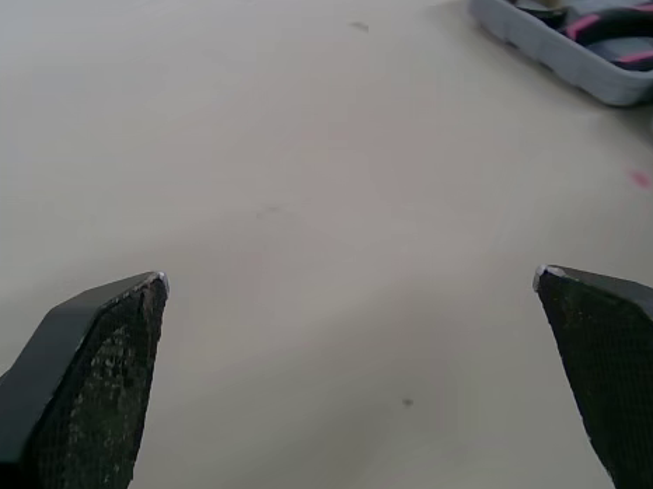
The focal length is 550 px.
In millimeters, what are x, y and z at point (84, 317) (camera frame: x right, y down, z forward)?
(-32, 10, 72)

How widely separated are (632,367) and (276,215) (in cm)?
13.6

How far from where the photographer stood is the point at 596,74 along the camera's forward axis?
0.842ft

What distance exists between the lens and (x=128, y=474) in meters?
0.079

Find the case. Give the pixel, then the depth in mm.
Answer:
(526, 27), 281 mm

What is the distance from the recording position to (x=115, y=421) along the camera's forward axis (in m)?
0.074

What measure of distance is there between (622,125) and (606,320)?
0.202m

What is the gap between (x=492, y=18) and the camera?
0.296 m

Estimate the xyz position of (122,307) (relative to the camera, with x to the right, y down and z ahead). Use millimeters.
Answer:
(-30, 9, 80)

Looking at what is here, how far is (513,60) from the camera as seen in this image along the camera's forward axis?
0.278 metres

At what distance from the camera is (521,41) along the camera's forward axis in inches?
11.23

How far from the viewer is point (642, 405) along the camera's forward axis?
7.5 centimetres

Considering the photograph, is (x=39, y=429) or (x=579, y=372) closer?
(x=39, y=429)

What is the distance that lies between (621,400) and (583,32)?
0.253m

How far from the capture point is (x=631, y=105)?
26.1cm
